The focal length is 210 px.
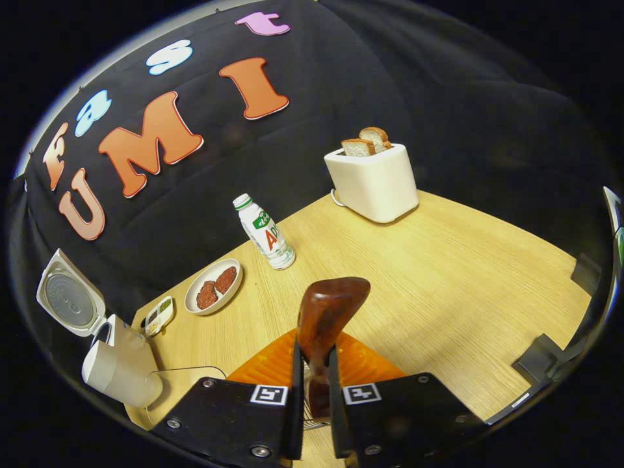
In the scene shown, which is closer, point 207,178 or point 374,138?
point 374,138

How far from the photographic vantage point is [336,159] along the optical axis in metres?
0.41

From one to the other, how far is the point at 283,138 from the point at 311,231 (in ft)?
1.28

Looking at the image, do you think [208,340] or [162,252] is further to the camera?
[162,252]

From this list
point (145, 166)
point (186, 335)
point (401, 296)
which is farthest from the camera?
point (145, 166)

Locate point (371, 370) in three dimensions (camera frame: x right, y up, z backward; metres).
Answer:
(0.031, -0.080, -0.083)

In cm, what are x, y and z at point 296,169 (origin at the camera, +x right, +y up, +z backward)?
(-5.6, 26.1, -70.5)

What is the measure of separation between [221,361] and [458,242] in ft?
1.61

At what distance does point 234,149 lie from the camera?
606 millimetres

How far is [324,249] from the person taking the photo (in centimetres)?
45.5

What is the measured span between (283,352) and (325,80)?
86.0cm

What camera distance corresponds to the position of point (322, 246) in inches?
18.44

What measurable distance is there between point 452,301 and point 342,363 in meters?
0.22

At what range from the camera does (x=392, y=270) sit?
32.2cm

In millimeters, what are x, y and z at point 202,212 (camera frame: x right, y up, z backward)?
(-389, 87, -663)

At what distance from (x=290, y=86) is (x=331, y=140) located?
288 millimetres

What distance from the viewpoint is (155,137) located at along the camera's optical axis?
47.2cm

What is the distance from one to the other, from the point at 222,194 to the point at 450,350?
75.1 cm

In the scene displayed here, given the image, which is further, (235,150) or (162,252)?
(162,252)

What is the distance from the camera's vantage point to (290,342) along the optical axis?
116mm

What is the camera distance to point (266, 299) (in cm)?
39.7

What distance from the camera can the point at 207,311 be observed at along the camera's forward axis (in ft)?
1.36

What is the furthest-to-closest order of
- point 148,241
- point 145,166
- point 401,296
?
point 148,241 → point 145,166 → point 401,296
